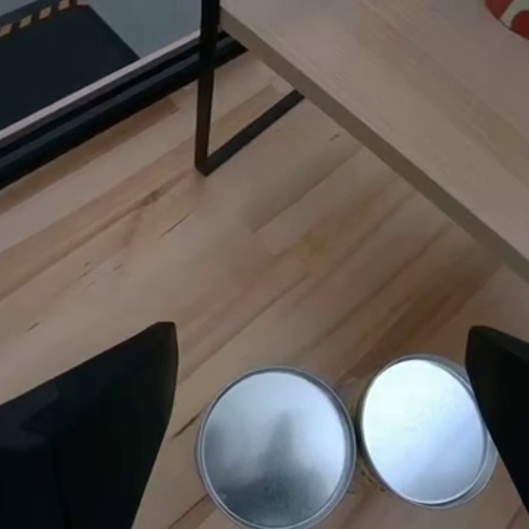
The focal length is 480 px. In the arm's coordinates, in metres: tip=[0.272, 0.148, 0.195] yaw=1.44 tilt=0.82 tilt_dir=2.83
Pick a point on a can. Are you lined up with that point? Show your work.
Can: pixel (275, 445)
Going straight down, the gripper lands at: (266, 423)
Gap right in the picture ≈ 0.004 m
Gap up in the picture ≈ -0.010 m
Picture right, in the arm's axes = (cos(yaw), sin(yaw)) = (cos(1.44), sin(1.44)) = (0.130, 0.991)
Picture up, in the arm's axes = (-sin(yaw), cos(yaw)) = (-0.991, 0.130)
Move = gap right * picture right + gap up * picture up = 0.004 * (0.130, 0.991) + (-0.010) * (-0.991, 0.130) = (0.010, 0.003) m
Target = tip + move = (0.272, 0.148) + (0.010, 0.003) = (0.282, 0.151) m
Length of the move = sqrt(0.010^2 + 0.003^2) = 0.010 m
Lined up (within 0.02 m)? 0.010 < 0.02, so yes
